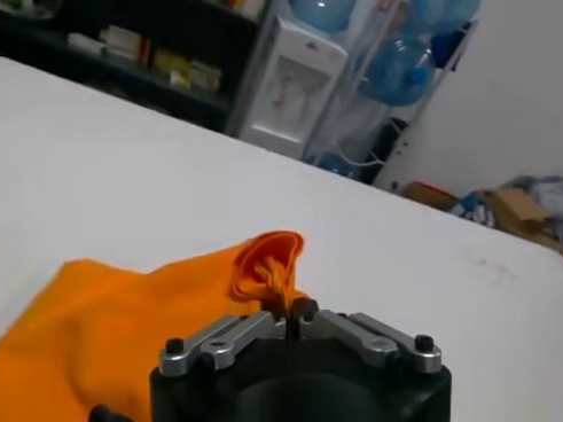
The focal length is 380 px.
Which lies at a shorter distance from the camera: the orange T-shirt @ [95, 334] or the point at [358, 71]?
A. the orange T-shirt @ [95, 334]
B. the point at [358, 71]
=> A
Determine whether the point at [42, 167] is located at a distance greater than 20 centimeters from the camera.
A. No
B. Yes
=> B
